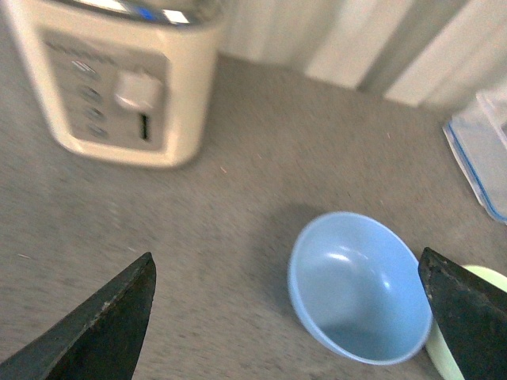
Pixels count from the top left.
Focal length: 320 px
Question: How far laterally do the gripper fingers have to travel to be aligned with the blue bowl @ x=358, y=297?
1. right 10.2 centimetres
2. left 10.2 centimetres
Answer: 1

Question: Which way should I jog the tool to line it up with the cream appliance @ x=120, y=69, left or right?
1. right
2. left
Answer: 2

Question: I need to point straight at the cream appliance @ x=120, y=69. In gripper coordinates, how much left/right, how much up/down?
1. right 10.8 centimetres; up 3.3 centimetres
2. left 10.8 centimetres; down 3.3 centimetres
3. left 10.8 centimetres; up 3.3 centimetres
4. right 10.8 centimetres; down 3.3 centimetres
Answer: 3

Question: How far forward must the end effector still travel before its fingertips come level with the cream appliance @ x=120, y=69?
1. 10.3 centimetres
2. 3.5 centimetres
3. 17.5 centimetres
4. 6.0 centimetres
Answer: 3

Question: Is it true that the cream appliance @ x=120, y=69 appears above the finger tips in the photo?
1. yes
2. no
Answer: 1

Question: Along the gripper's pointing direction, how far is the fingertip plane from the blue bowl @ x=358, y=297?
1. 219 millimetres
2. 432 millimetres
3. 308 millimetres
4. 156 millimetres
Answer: 4

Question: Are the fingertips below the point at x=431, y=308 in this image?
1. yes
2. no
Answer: 2

